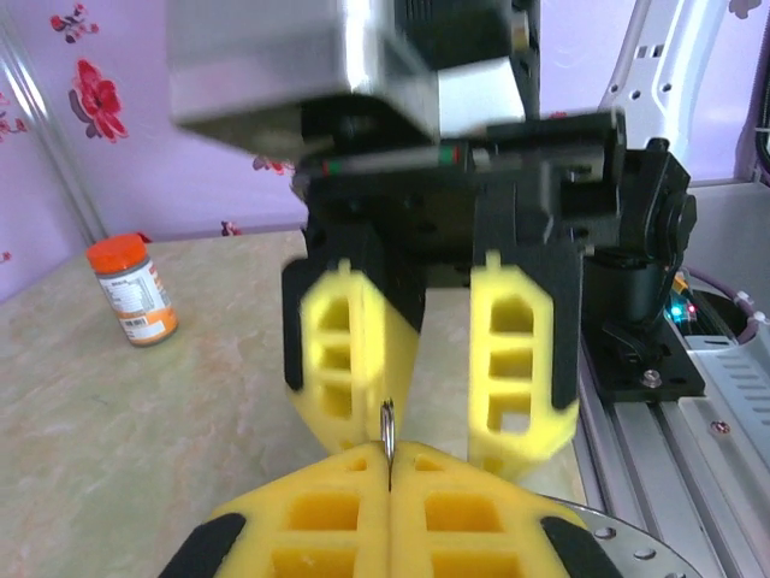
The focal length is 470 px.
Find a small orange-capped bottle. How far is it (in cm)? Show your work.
Pixel: (122, 264)
Endpoints: (109, 239), (161, 341)
Span in the image = √((161 - 109)² + (341 - 239)²) = 114 px
Physical span ≈ 11.5 cm
Distance = focal length × physical span / span in the image = 470 × 11.5 / 114 = 47.4 cm
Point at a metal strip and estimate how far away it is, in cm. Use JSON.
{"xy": [92, 222], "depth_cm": 80.8}
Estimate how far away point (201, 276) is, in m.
0.628
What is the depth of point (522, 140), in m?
0.126
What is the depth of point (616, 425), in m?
0.322
